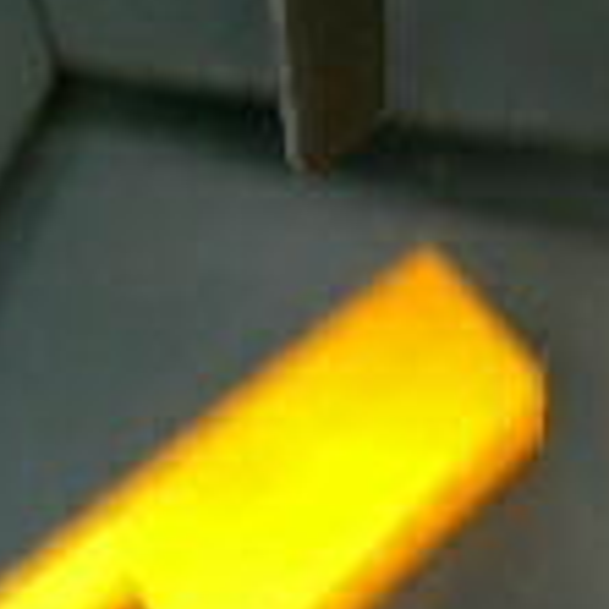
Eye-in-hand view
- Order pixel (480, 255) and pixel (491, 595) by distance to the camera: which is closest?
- pixel (491, 595)
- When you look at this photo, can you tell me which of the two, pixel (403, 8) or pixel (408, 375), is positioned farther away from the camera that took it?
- pixel (403, 8)
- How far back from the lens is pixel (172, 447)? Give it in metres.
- 0.181 m
